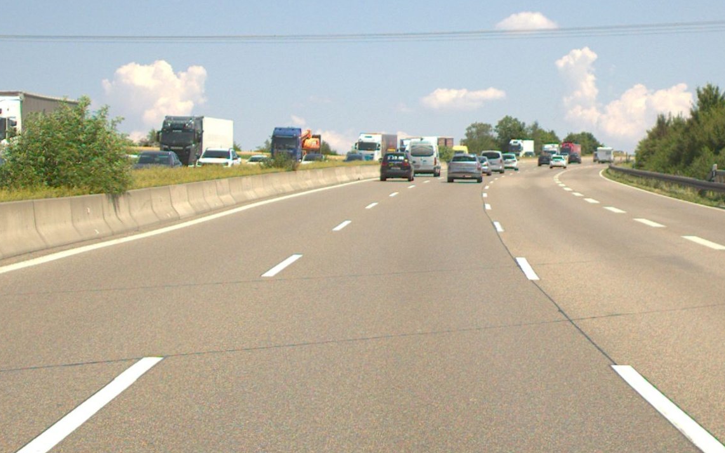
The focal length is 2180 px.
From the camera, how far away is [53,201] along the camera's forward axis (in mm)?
35485

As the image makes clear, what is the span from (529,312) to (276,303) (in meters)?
2.78

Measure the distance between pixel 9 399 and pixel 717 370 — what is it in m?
5.39

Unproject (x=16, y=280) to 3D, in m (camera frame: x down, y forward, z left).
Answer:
(0.64, 26.38, 4.17)

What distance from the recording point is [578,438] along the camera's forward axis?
39.5 ft

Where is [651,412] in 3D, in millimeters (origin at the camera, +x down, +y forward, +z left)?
(1136, 13382, -1782)

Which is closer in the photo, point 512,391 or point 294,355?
point 512,391

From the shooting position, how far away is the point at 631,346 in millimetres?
18225

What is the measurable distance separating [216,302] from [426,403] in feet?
31.2

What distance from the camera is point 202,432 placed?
39.9 feet

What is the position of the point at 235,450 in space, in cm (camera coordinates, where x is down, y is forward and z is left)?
(117, 1145, 66)

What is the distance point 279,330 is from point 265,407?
230 inches

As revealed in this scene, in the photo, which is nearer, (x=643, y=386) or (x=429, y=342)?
(x=643, y=386)

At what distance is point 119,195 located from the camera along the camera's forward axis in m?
42.2

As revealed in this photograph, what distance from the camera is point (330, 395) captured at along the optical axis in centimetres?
1410

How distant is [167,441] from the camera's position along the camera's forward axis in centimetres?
1176

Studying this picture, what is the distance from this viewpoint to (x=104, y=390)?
1431cm

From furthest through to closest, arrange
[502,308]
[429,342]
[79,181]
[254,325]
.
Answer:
[79,181]
[502,308]
[254,325]
[429,342]

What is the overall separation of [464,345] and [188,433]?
611 centimetres

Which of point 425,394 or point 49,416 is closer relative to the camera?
point 49,416

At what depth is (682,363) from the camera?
1671 centimetres

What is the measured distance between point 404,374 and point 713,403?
2598 millimetres

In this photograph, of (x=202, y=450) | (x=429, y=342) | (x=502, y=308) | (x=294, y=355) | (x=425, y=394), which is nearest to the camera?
(x=202, y=450)
